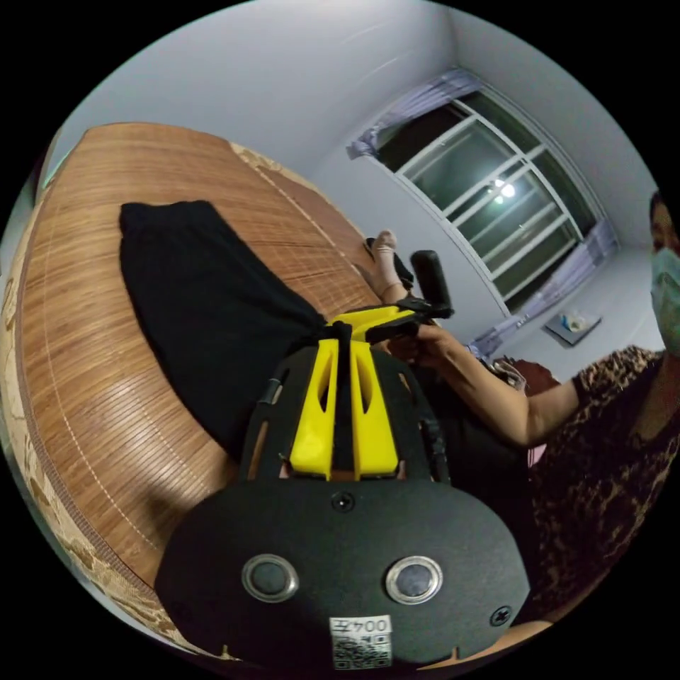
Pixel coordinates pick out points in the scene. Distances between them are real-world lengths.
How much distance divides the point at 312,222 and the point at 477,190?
7.792 feet

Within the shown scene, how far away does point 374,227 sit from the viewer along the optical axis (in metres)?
2.106

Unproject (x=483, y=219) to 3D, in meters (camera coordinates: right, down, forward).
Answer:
(1.675, -1.517, 1.743)

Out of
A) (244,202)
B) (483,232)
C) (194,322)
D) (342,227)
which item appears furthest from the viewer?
(483,232)

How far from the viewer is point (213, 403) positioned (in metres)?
0.164

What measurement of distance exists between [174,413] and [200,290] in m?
0.154

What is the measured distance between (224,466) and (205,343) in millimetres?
127

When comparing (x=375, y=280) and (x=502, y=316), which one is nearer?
(x=375, y=280)

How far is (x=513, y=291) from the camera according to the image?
1.916 meters

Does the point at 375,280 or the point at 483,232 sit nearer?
the point at 375,280

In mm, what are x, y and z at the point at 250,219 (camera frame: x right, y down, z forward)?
(-230, -312, 404)

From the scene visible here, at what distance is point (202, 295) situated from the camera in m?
0.209

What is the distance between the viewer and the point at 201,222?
247 mm

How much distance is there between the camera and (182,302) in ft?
0.603

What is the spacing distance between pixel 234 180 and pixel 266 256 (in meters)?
0.425

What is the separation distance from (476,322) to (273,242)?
2.475 metres

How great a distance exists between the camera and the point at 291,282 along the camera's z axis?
15.29 inches

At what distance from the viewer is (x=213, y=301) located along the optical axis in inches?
8.62

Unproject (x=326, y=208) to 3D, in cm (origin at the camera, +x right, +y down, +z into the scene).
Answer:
(-10.6, -88.6, 110.8)

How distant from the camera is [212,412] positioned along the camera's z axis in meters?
0.158

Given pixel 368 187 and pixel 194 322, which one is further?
pixel 368 187

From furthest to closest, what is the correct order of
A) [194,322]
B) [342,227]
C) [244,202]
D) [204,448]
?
[342,227] > [244,202] > [194,322] > [204,448]

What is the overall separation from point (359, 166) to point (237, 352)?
2826 millimetres
